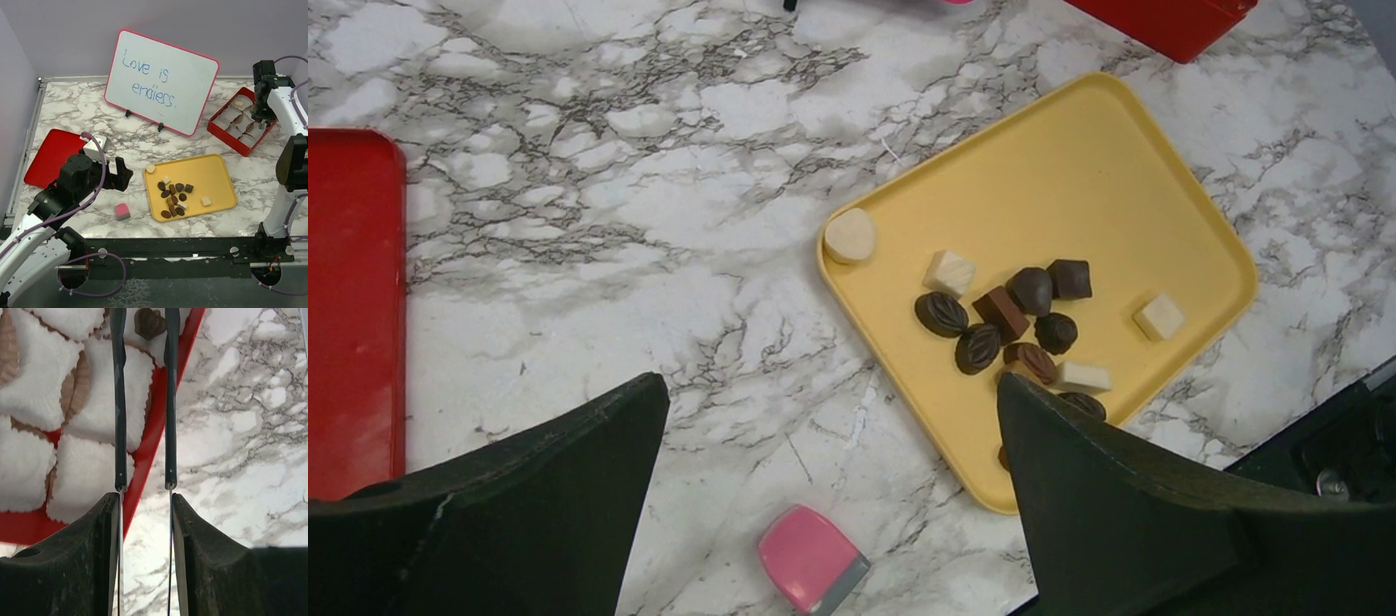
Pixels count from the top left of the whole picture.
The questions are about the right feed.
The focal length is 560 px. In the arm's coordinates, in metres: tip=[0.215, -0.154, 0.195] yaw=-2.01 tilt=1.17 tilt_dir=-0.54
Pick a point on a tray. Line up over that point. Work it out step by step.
Tray: at (1104, 169)
Going straight down, the gripper lands at: (762, 435)
Gap right in the image: about 0.252 m
Gap up in the image: about 0.206 m
Image right, in the arm's axes = (cos(yaw), sin(yaw)) = (cos(-2.01), sin(-2.01)) = (-0.425, -0.905)
Image up, in the arm's axes = (-sin(yaw), cos(yaw)) = (0.905, -0.425)
Move = gap right * image right + gap up * image up = 0.252 * (-0.425, -0.905) + 0.206 * (0.905, -0.425) = (0.079, -0.316) m
Goal = tip + move = (0.215, -0.154) + (0.079, -0.316) = (0.294, -0.470) m
Distance to move = sqrt(0.079^2 + (-0.316)^2) = 0.326 m
Lined up before moving (within 0.02 m)? 0.326 >= 0.02, so no
